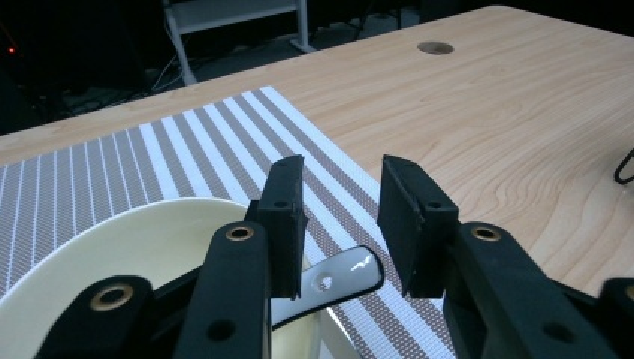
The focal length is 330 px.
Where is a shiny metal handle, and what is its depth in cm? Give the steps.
Position in the image: (340, 274)
Edge pixels: (315, 265), (330, 305)
Apparent size = sqrt((330 - 315)^2 + (305 - 265)^2) = 43 px
True size ≈ 1.5 cm
Depth = focal length * true size / apparent size = 330 * 1.5 / 43 = 11.5 cm
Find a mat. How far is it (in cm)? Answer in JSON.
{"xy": [186, 141], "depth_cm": 31.2}
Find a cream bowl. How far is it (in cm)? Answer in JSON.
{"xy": [150, 247], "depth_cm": 15.9}
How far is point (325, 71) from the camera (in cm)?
41.4
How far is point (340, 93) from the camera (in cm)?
36.9
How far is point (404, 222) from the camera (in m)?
0.088
